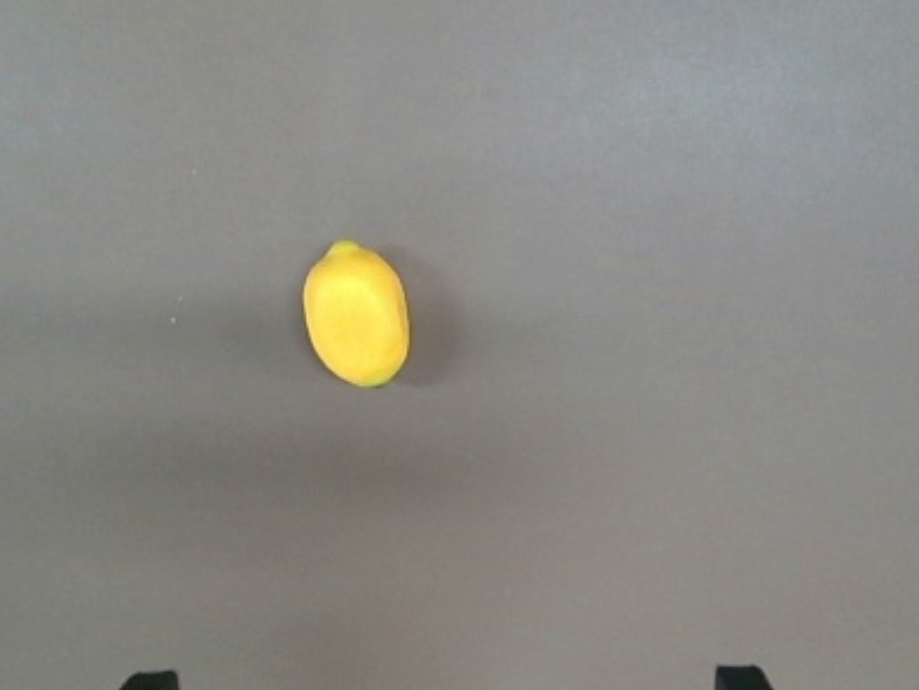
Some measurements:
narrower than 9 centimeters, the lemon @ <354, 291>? yes
